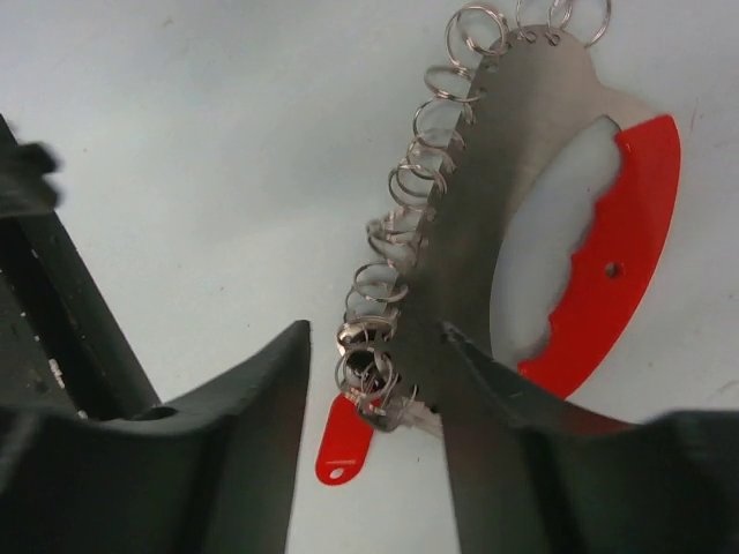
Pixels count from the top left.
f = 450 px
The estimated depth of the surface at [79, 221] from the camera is 8.4 in.
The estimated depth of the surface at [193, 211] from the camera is 8.0 in.
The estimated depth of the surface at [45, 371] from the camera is 8.8 in.
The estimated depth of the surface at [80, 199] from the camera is 8.4 in.
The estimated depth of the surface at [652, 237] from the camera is 6.6 in.
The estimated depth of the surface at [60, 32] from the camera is 8.1 in.
